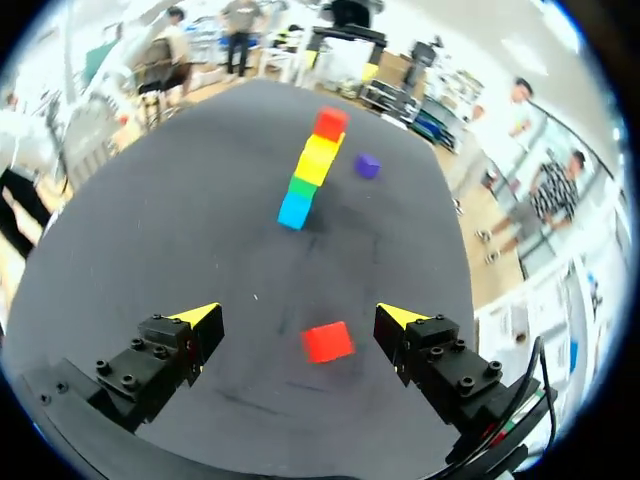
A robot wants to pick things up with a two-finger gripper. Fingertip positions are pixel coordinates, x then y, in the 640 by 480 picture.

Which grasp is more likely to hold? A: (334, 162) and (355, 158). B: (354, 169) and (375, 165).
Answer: B

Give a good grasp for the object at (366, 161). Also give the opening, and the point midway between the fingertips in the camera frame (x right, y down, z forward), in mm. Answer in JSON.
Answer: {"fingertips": [[356, 156], [382, 181]], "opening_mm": 72, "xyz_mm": [113, -121, 363]}

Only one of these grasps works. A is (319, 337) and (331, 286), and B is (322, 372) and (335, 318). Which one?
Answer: B

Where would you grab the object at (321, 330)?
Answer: [[324, 382], [326, 306]]

